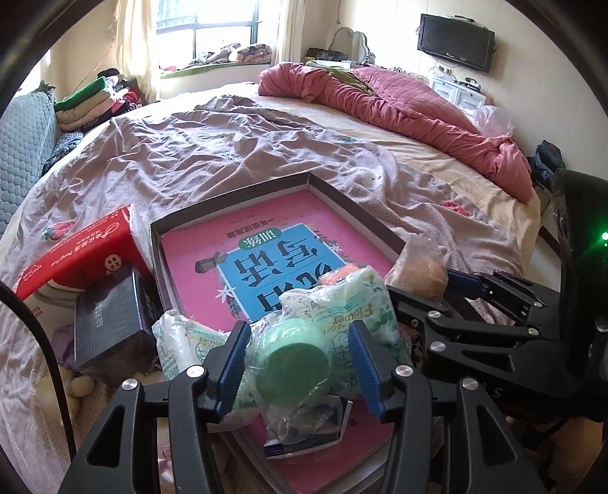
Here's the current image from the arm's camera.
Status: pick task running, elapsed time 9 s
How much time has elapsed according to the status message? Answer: 9 s
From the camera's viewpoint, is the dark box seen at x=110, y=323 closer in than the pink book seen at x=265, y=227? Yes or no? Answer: Yes
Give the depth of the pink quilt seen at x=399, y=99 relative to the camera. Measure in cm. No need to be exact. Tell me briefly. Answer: The camera is 62 cm from the pink quilt seen at x=399, y=99.
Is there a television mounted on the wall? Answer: Yes, there is.
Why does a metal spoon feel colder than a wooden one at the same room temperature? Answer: Metal conducts heat away from your hand faster than wood does.
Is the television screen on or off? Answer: It looks off.
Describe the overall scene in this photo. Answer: A robot gripper is reaching over a bed with a rumpled, pale purple cover, where a dark-rimmed tray with a pink base holds several plastic-wrapped items. A red package and a dark box sit to the left of the tray. Behind are a thick pink quilt, a pile of folded fabrics, a bright window and a wall-mounted TV.
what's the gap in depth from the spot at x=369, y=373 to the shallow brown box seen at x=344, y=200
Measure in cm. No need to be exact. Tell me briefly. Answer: The shallow brown box seen at x=344, y=200 sits 20 cm further back.
